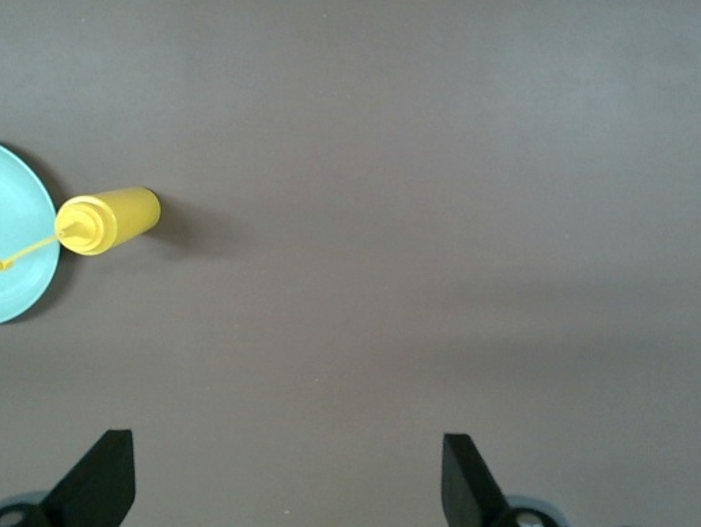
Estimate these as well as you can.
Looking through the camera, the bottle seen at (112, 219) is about 16.3 inches away.
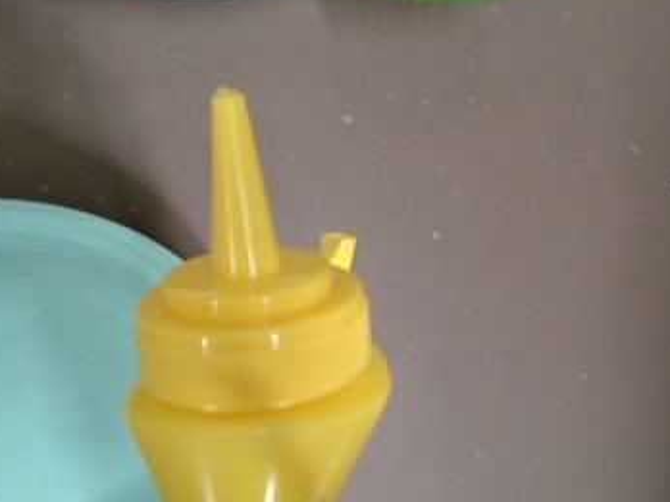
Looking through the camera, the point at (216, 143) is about 4.7 inches away.
